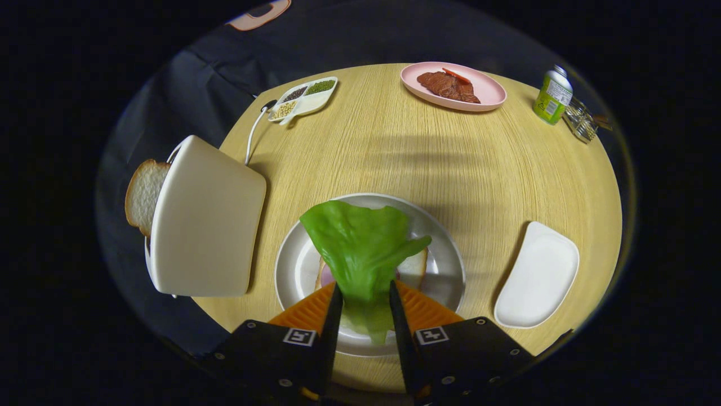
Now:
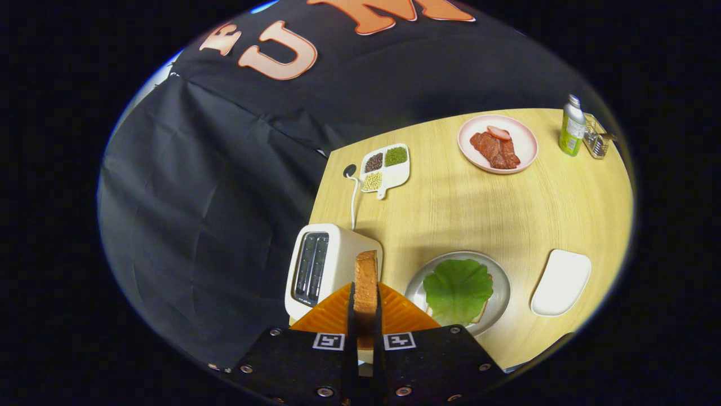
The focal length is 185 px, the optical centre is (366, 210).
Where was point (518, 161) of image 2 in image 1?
[477, 101]
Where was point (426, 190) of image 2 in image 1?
[344, 119]
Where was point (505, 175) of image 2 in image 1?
[457, 112]
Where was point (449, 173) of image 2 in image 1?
[380, 103]
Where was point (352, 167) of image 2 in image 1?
[273, 102]
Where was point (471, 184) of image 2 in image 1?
[408, 114]
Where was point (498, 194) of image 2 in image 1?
[445, 129]
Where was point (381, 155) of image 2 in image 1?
[305, 88]
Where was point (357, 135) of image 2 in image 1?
[296, 79]
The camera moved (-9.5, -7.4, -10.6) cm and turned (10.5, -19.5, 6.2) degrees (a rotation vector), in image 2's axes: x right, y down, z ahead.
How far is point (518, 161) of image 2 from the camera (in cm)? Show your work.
In image 1: (477, 101)
Lens distortion: too large to triangulate
Depth: about 28.2 cm
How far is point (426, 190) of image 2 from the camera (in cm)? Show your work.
In image 1: (344, 119)
Lens distortion: too large to triangulate
Depth: about 41.8 cm
